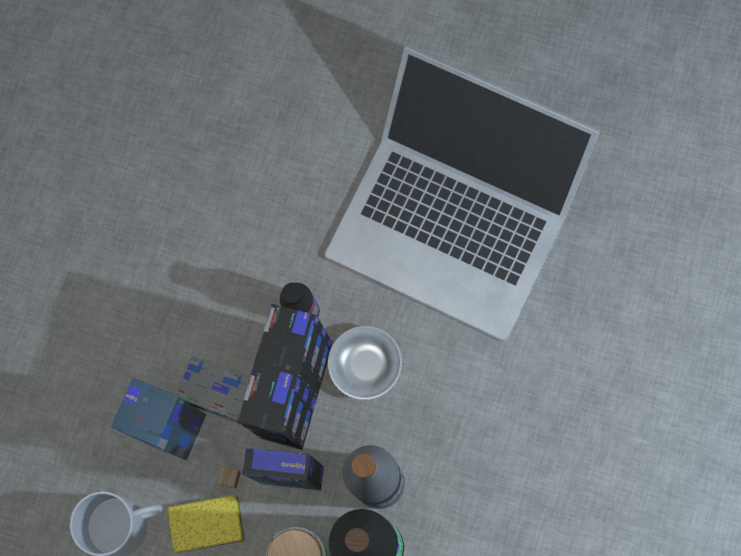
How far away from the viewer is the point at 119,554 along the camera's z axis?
2183mm

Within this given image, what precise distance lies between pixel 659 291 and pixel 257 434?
639mm

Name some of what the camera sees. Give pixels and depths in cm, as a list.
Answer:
- mug (110, 524): 224.1 cm
- bowl (365, 362): 226.3 cm

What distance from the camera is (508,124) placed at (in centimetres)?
219.7

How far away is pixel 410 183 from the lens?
7.569ft

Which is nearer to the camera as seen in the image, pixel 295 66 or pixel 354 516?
pixel 354 516

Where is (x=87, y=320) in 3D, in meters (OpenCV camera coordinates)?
(-0.438, 0.065, 2.314)

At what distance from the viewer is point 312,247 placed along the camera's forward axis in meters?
2.311

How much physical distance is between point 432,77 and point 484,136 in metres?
0.120

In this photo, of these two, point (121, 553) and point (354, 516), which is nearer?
point (354, 516)

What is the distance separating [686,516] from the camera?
2.183 m

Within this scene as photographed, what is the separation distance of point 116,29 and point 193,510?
0.785 m

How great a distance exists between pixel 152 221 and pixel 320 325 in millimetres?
384

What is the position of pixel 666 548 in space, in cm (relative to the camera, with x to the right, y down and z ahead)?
(43.1, 39.3, 217.6)

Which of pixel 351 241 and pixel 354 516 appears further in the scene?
pixel 351 241

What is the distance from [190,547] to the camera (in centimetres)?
220.3

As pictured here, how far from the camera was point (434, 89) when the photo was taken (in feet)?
7.259

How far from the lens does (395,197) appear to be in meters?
2.304
